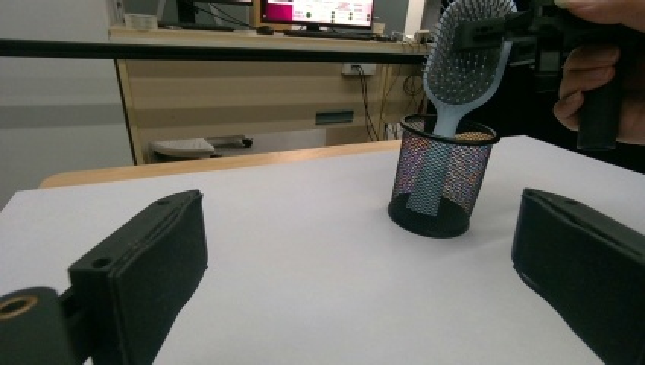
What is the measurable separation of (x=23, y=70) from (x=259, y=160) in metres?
1.054

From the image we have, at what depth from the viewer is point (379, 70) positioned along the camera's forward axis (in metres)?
1.610

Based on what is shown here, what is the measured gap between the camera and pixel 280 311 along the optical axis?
220 millimetres

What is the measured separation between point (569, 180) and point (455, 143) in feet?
1.032

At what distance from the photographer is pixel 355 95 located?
161.7 centimetres

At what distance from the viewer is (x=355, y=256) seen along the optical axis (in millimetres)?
279

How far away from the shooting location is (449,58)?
1.044 feet

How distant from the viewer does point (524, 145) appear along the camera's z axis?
60.2 cm

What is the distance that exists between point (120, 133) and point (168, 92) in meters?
0.233

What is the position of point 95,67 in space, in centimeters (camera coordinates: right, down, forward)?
(-77.7, -39.2, 111.7)

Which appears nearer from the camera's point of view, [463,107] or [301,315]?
[301,315]

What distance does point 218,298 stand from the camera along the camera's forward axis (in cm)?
22.7

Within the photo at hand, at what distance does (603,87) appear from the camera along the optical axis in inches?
10.14

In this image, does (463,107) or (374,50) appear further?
(374,50)

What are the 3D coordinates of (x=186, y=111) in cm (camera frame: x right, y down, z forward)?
(-55.8, -28.9, 134.4)

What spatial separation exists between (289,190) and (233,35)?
110.4 centimetres

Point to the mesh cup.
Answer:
(441, 183)

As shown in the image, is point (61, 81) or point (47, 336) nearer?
point (47, 336)
